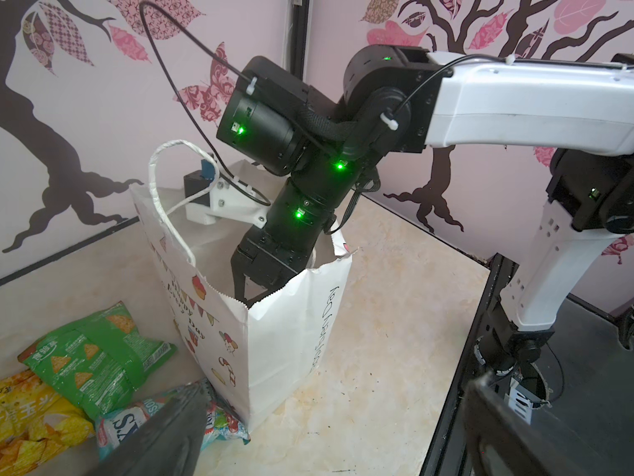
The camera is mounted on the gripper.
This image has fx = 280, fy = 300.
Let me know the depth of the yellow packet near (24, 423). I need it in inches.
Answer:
13.7
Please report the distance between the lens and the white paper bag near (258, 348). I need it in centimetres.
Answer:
24.9
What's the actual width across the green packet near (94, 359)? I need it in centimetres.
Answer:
13.0
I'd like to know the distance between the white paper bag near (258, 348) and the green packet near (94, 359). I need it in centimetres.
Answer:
29.9
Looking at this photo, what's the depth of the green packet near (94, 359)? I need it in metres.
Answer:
0.383
